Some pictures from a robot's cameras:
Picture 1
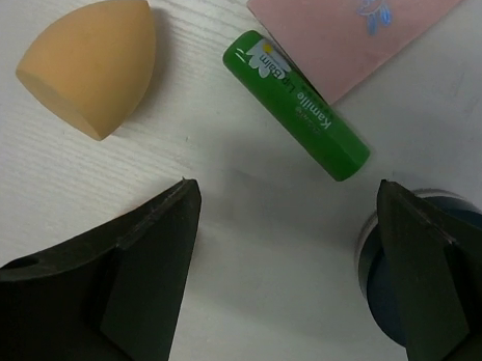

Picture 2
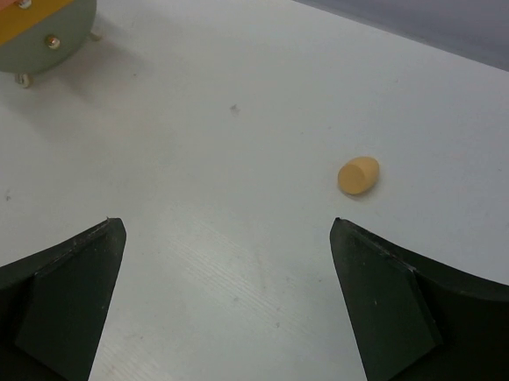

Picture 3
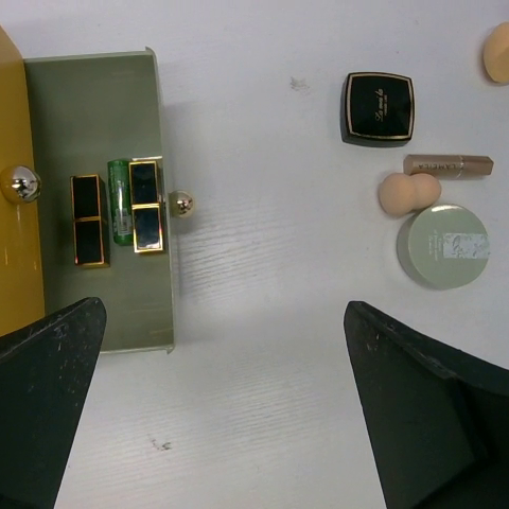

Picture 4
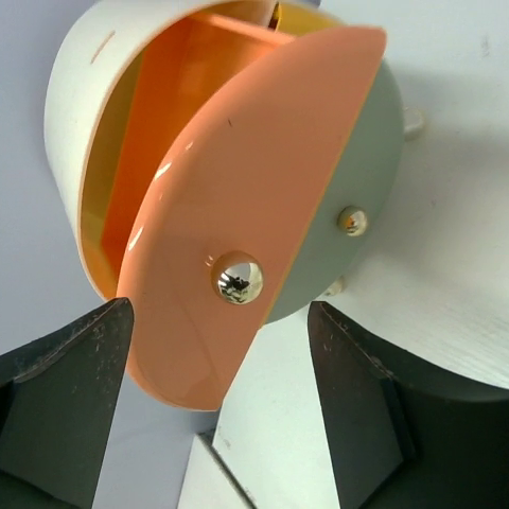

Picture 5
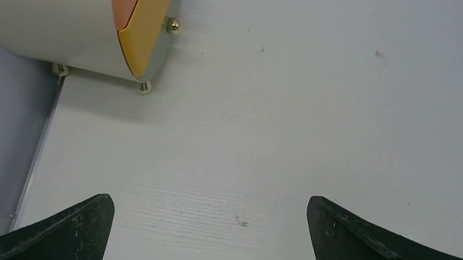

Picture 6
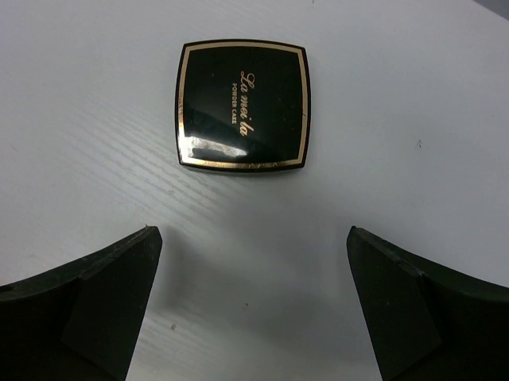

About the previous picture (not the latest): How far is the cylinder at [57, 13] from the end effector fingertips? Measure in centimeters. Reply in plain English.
The cylinder at [57, 13] is 25.5 cm away.
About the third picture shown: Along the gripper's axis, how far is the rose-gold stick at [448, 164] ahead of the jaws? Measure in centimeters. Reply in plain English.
23.0 cm forward.
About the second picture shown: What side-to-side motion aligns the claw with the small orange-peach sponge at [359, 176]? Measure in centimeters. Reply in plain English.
Estimate: 15.6 cm to the right.
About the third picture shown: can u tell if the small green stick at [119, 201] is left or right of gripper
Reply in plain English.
Looks like left.
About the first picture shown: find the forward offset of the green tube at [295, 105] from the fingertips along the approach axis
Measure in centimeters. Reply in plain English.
The green tube at [295, 105]: 2.6 cm.
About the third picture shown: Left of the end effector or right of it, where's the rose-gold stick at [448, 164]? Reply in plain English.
Should be right.
